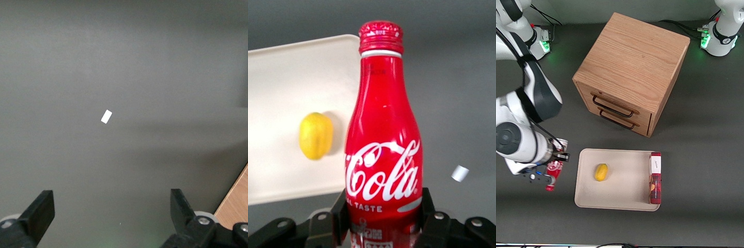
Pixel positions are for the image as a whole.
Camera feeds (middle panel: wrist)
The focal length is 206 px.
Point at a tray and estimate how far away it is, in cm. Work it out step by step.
Location: (266, 84)
Opposite edges: (291, 44), (291, 198)
Size in pixels = 198 - 44 = 154 px
Actual size ≈ 28.4 cm
Distance = focal length * actual size / size in pixels = 206 * 28.4 / 154 = 38.0 cm
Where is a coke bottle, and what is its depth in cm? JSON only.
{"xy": [383, 153], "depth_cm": 11.1}
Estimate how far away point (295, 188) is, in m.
0.39
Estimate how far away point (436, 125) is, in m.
0.37
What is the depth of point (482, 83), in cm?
35.7
